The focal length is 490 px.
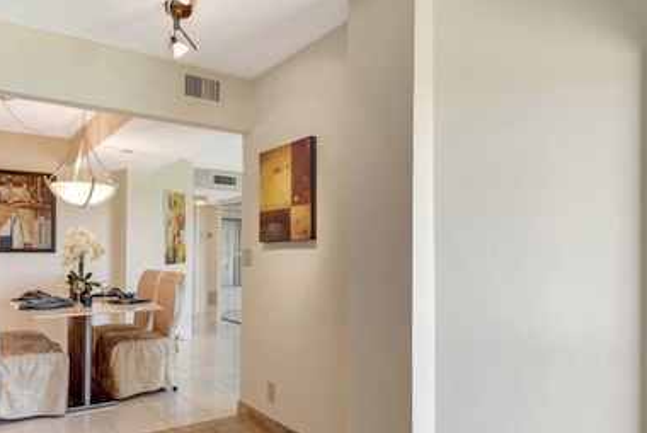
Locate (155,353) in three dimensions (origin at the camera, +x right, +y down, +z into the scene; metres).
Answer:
(-1.46, 1.20, 4.16)

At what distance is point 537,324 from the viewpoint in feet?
6.93

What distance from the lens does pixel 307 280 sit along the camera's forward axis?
9.83ft

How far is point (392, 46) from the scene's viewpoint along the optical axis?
2.32 metres

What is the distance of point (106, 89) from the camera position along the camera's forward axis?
3022mm

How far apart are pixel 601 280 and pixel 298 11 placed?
1983 mm

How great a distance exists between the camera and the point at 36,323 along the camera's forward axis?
563 cm

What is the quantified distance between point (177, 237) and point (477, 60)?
557 centimetres

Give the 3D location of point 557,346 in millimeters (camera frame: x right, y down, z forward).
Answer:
(993, 559, 2091)

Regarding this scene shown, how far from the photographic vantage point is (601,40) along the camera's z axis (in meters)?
2.18

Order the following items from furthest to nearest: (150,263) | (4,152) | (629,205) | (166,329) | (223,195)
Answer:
1. (223,195)
2. (150,263)
3. (4,152)
4. (166,329)
5. (629,205)

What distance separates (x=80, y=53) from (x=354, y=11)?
1.65 metres

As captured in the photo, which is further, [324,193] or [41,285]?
[41,285]

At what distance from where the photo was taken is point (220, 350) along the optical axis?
6.06 m

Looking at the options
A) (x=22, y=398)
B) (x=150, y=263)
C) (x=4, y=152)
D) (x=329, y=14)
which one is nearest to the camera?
(x=329, y=14)

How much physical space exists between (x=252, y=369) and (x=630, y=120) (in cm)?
271

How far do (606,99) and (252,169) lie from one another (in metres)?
2.24

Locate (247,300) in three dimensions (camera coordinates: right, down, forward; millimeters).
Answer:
(-560, 624, 3557)

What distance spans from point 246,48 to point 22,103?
2.50m

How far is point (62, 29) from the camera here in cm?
286

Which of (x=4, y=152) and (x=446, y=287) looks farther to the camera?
(x=4, y=152)

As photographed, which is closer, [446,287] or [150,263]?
[446,287]

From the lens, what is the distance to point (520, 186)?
2180 millimetres
